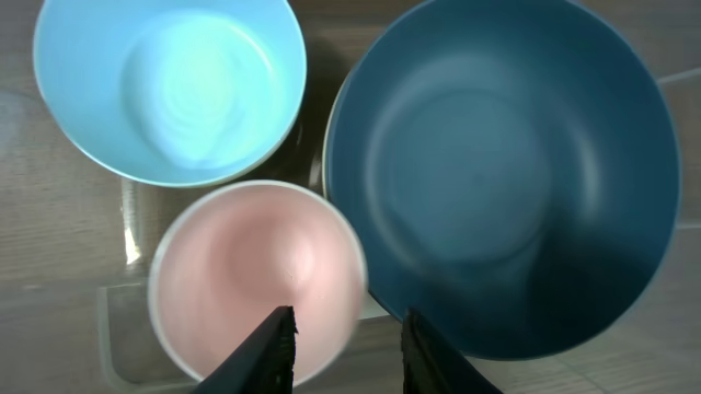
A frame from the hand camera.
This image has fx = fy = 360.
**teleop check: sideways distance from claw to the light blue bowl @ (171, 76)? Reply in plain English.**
In the left-right direction, the light blue bowl @ (171, 76) is displaced from the claw by 4.1 in to the left.

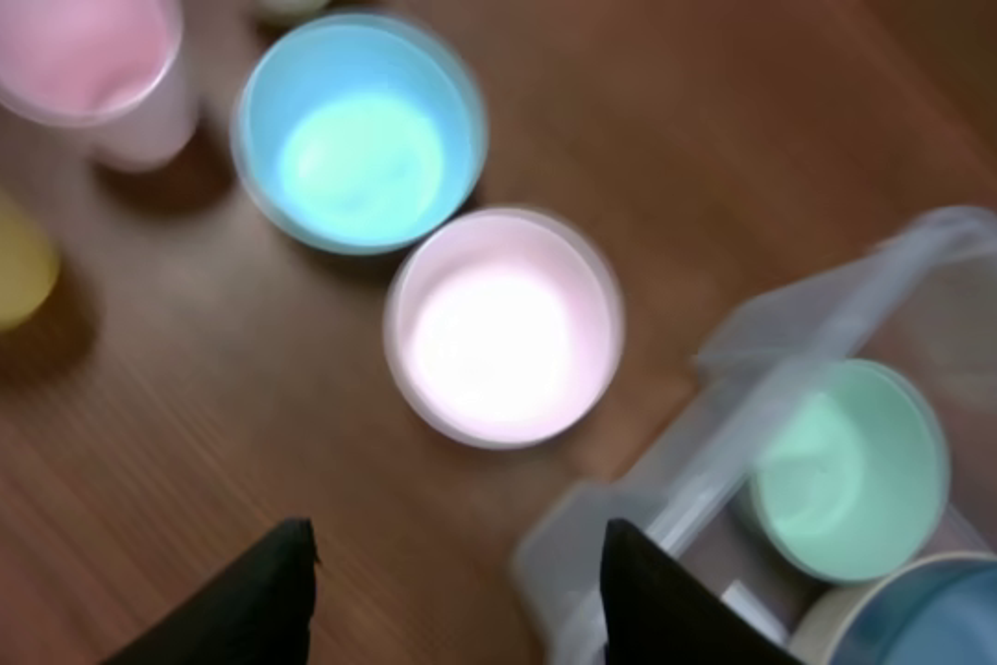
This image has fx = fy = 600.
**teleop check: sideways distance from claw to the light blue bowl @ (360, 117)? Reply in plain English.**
In the left-right direction, the light blue bowl @ (360, 117) is displaced from the claw by 2.3 in to the left.

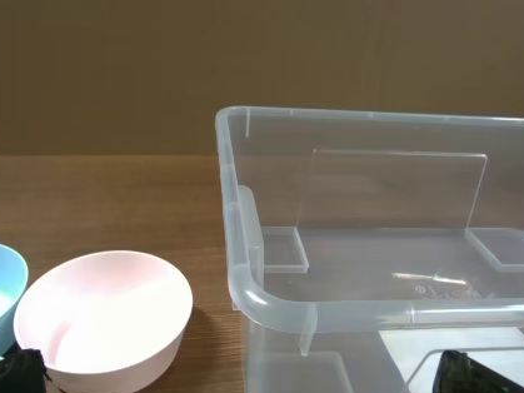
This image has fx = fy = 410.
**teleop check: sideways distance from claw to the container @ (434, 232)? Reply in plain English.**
In the left-right direction, the container @ (434, 232) is displaced from the claw by 8.7 in to the right.

